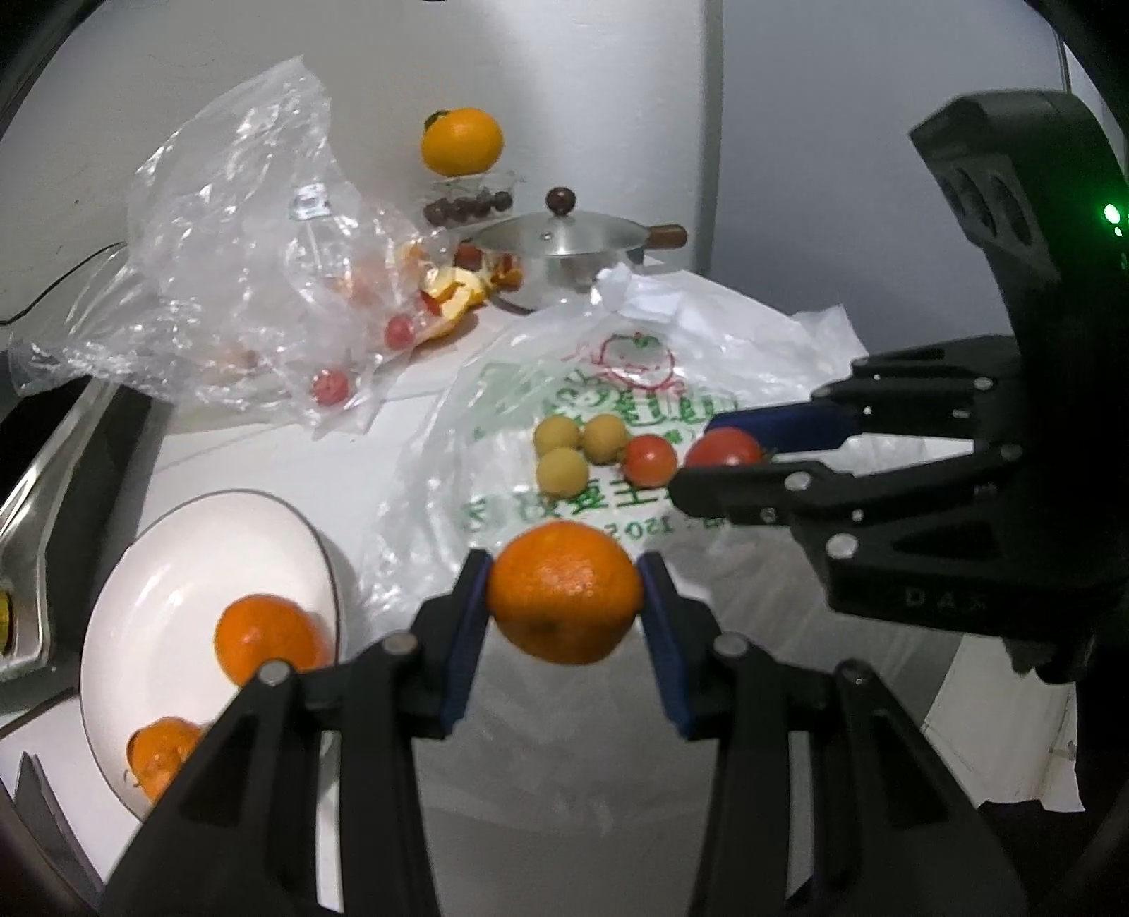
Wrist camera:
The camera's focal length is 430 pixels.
1. With the gripper opened to 2 cm, will the orange @ x=562, y=590 fit between the fingers?
No.
2. The orange @ x=562, y=590 vs the white plate, which is nearer the lens?
The orange.
3. Between the cherry tomato @ x=648, y=456 and the steel pot lid, which is at greater depth?
The steel pot lid.
4. how far apart the cherry tomato @ x=648, y=456 and the steel pot lid @ x=566, y=231
Around 25.4 cm.
